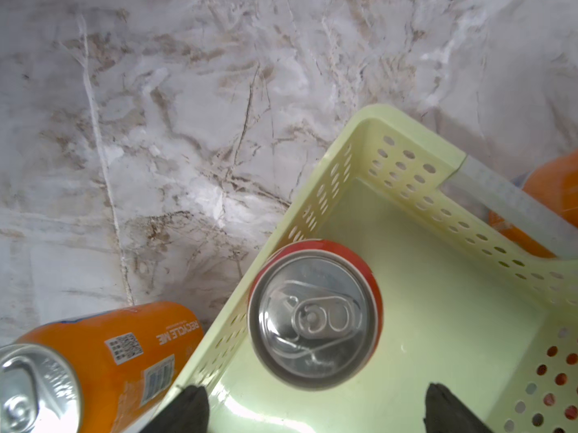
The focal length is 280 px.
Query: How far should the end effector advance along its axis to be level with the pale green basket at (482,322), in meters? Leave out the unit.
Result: 0.111
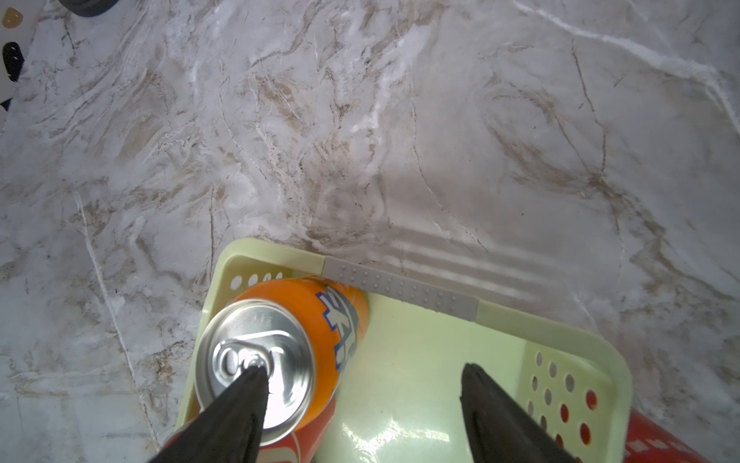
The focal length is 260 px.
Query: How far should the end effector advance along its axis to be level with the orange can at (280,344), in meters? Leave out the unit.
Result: 0.015
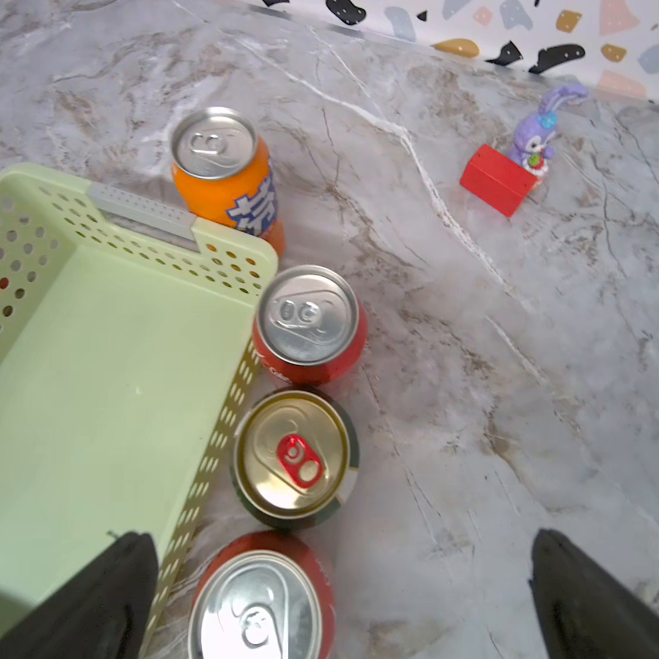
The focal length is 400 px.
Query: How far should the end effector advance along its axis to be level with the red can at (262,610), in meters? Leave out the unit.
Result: 0.035
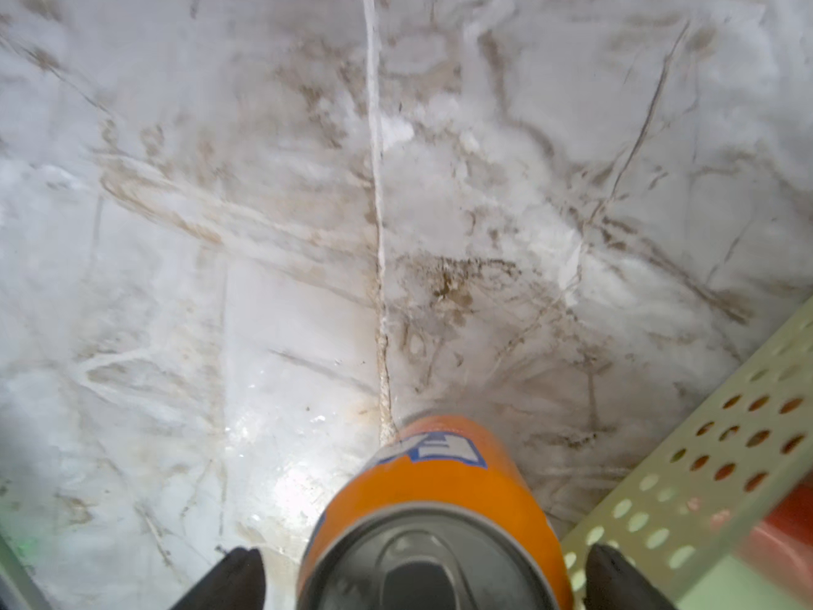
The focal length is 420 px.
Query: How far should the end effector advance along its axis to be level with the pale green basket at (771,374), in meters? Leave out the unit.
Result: 0.072
